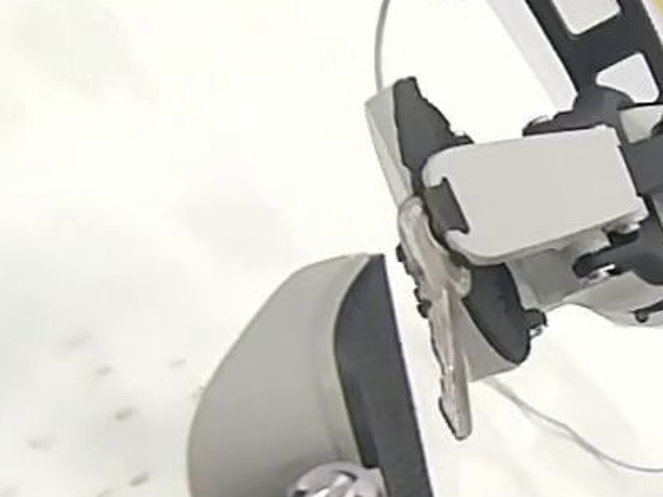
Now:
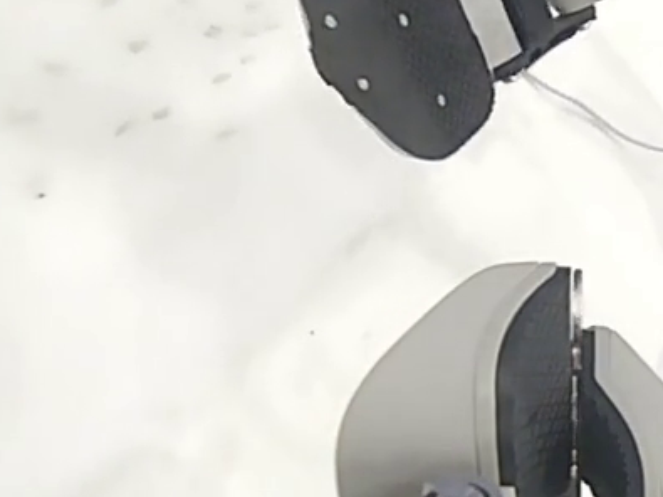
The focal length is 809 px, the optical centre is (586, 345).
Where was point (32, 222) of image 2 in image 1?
out of view
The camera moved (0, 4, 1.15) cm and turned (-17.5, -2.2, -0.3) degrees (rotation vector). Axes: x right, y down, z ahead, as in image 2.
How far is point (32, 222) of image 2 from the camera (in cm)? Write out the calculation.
Match in image 1: out of view, so can't triangulate
Depth by eye ≈ 24.2 cm
